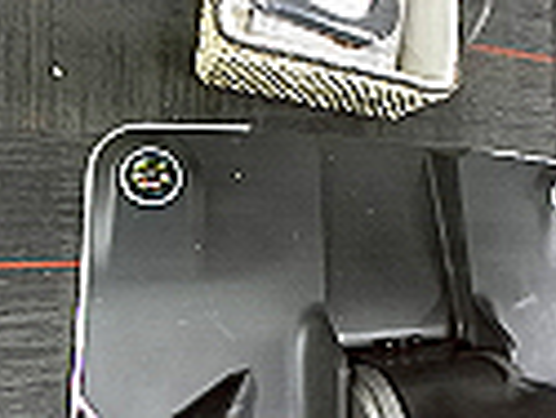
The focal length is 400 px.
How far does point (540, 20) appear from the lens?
0.905 metres

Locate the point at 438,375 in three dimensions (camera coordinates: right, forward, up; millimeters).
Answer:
(145, 348, -152)

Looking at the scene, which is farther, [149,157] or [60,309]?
[60,309]

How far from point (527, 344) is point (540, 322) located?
0.125 ft

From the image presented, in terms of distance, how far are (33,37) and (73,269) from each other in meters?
0.340

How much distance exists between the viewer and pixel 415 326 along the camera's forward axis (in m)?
0.466

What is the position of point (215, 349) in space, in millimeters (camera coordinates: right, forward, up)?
(-57, 371, -130)

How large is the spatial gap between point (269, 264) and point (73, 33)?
0.487 metres

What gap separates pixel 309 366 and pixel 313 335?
1.17 inches

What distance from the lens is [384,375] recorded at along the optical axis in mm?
355

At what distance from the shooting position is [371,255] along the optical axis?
47.3 cm

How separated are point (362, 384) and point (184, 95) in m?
0.516

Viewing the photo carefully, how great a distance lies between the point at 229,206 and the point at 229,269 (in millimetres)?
62

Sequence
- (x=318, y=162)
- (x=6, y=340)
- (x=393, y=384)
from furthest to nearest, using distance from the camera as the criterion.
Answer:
(x=6, y=340) → (x=318, y=162) → (x=393, y=384)

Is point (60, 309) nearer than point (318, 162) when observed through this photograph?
No

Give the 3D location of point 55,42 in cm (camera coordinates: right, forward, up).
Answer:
(-32.5, 61.5, 24.5)

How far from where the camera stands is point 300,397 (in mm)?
373

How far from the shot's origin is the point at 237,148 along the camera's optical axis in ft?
1.373

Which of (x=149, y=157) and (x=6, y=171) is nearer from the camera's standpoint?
(x=149, y=157)

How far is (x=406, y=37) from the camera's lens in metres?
0.713

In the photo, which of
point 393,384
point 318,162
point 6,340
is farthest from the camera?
point 6,340

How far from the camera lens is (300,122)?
722mm

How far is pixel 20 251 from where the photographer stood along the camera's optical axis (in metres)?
0.580
